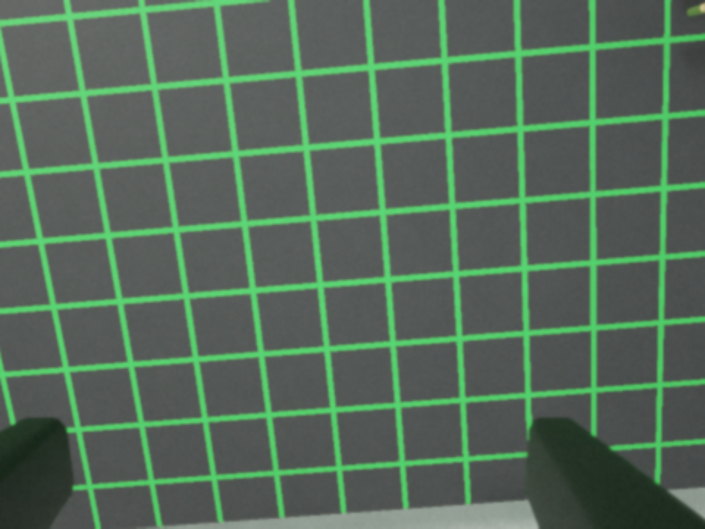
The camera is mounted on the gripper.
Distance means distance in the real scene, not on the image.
(1) How distant is the spot at (284, 463) from the spot at (16, 138)? Use a full sentence.
Solution: The distance of the spot at (16, 138) from the spot at (284, 463) is about 11.0 cm.
(2) Can you tell if the spot at (179, 113) is more than 40 cm away from the camera? Reply YES or NO.
Solution: NO.
(3) how far away is the spot at (701, 177) from the camera in this shot
Use a full sentence.
Solution: The distance between the lens and the spot at (701, 177) is 15.5 cm.
